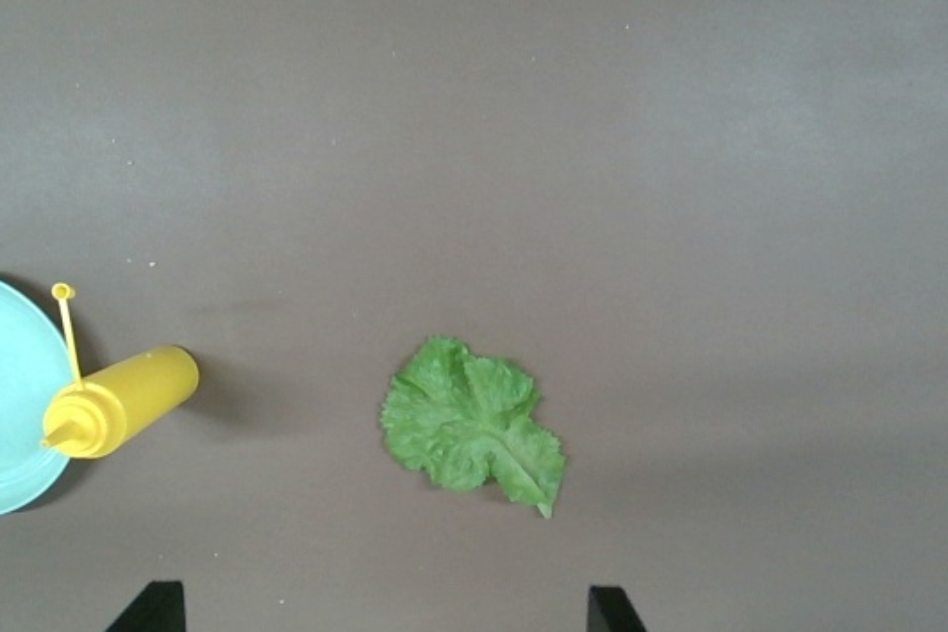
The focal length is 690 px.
Say the yellow squeeze bottle at [109, 406] is blown leftward. Does it drift toward the middle or the edge of the image? Return JSON. Answer: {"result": "the edge"}
After a horizontal mirror of the image, is the yellow squeeze bottle at [109, 406] found to the left or right of the lettuce leaf? Return JSON. Answer: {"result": "right"}
